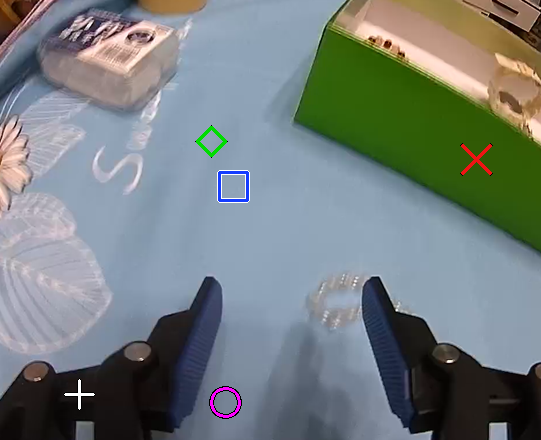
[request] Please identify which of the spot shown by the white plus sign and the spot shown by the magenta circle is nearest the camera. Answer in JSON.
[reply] {"estimate": "spot shown by the white plus sign"}
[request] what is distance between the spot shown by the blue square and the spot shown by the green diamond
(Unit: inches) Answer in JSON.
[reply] {"estimate_in": 1.3}
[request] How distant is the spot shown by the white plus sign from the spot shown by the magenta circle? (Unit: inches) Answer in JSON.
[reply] {"estimate_in": 3.1}
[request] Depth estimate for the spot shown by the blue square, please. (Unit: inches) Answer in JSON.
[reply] {"estimate_in": 7.4}
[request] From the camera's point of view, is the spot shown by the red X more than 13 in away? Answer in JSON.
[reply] {"estimate": false}
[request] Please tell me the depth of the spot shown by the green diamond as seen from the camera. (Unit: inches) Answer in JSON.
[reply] {"estimate_in": 7.9}
